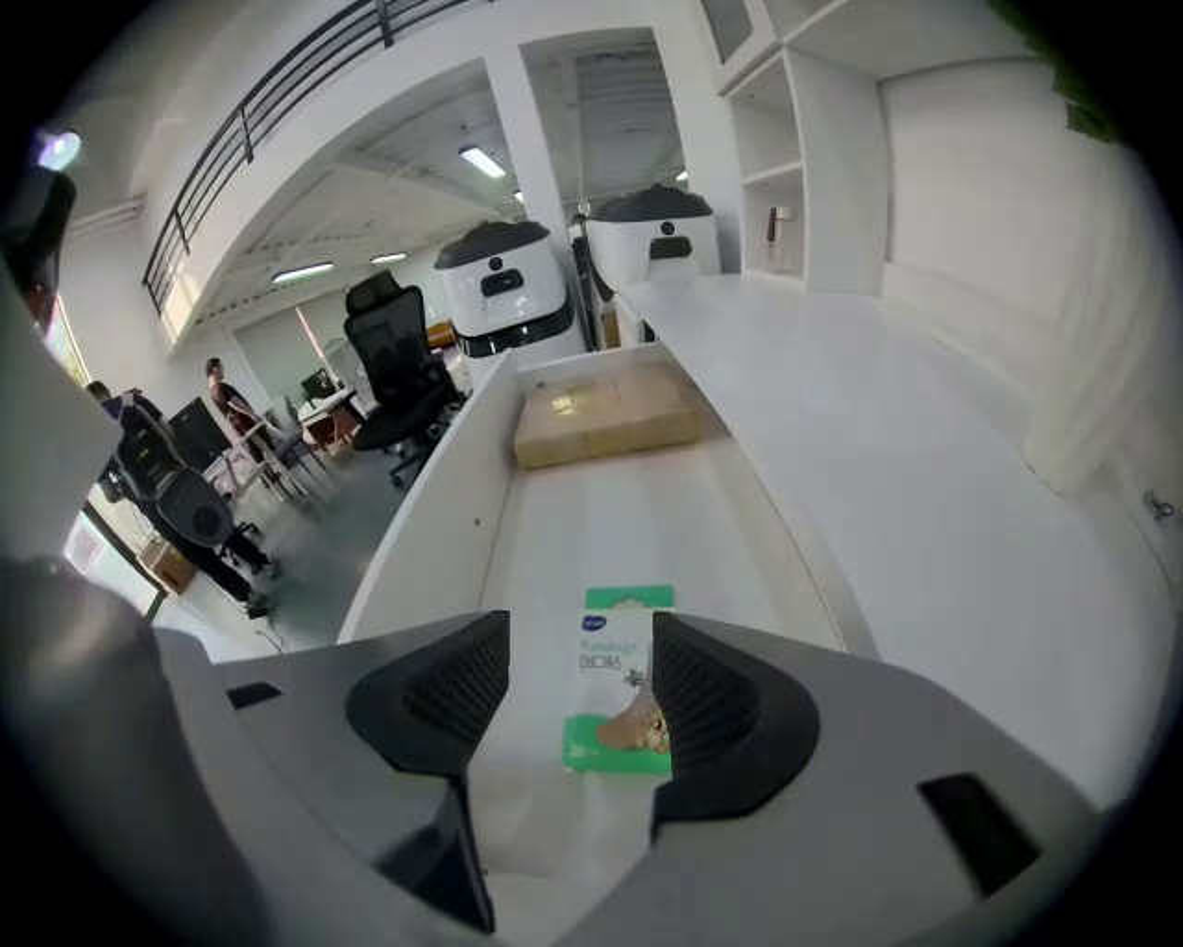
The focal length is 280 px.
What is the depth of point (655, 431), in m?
0.31
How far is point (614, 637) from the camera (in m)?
0.17
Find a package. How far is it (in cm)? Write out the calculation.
Pixel: (631, 409)
Endpoints: (518, 429), (688, 400)
Size in the image = √((688 - 518)² + (429 - 400)²) = 172 px
Actual size ≈ 21.2 cm
Distance = focal length · actual size / size in the image = 280 · 21.2 / 172 = 34.5 cm
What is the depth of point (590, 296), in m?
1.21
